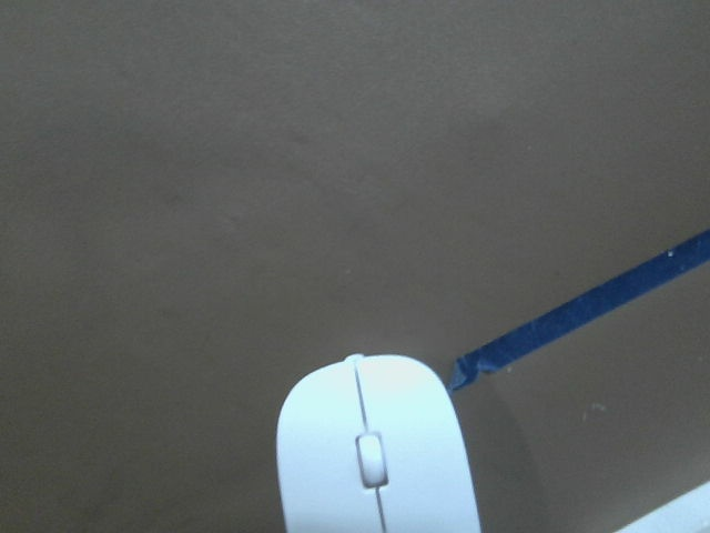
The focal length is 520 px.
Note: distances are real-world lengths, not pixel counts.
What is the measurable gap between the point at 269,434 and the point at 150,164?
93 millimetres

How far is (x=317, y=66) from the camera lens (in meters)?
0.153

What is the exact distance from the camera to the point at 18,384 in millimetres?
162

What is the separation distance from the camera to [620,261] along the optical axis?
167 mm

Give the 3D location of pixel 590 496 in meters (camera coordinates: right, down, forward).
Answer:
(0.082, 0.079, 0.179)

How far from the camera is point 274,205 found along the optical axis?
15.8 centimetres

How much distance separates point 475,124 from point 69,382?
15.0 centimetres

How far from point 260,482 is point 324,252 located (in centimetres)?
8.0

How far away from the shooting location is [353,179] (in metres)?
0.158

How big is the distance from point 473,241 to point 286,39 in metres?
0.083

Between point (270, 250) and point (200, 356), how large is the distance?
0.041 m

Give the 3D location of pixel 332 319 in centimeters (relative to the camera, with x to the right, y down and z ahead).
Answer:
(-0.7, 1.6, 16.5)

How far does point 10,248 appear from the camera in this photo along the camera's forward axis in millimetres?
156

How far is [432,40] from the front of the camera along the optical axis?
15.4 centimetres

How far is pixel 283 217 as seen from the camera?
0.159 meters

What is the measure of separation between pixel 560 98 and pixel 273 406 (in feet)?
0.435

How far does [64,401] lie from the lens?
164 millimetres

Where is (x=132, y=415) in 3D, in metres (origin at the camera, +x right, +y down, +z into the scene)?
(-0.072, 0.047, 0.166)
